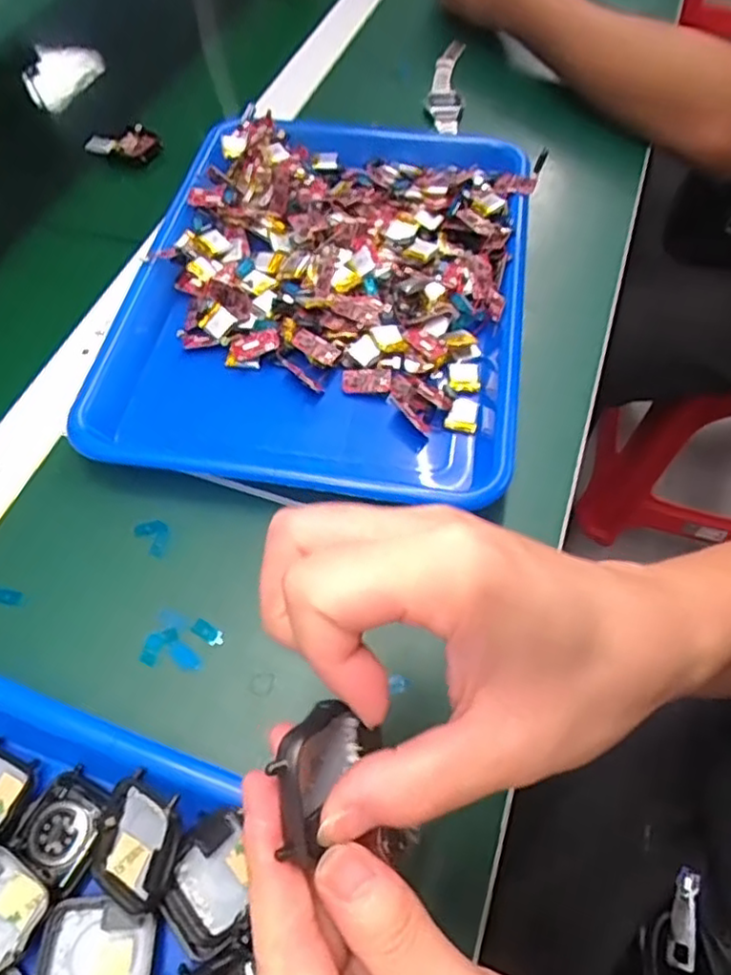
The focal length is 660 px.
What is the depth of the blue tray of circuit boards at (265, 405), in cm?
44.9
